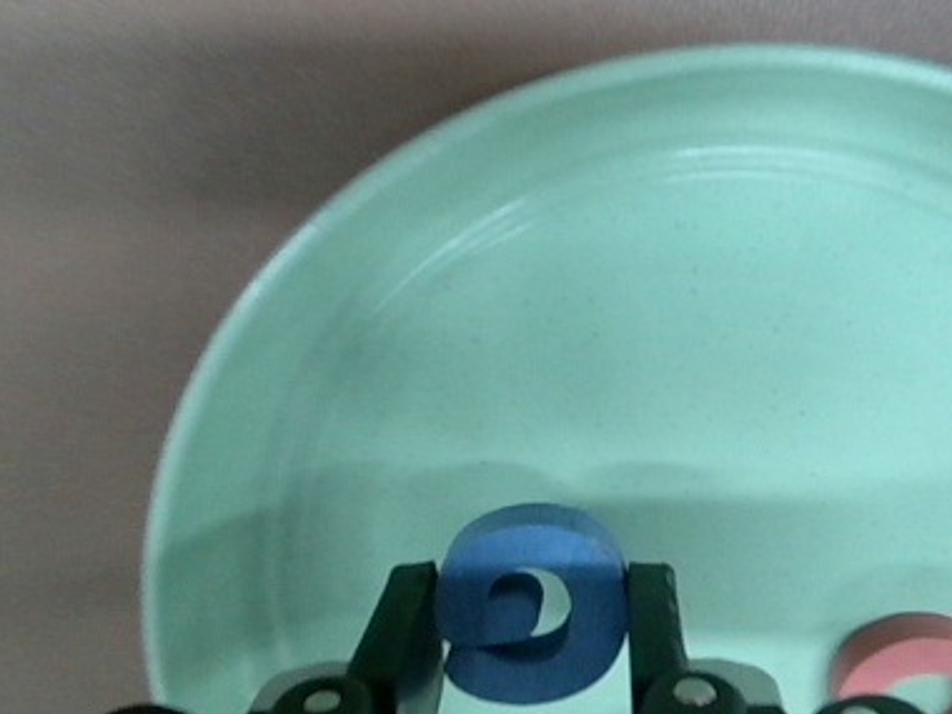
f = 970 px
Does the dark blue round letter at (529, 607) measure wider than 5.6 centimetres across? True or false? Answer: false
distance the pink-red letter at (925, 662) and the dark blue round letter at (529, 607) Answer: 7.8 centimetres
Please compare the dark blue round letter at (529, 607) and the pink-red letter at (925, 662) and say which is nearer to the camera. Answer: the dark blue round letter
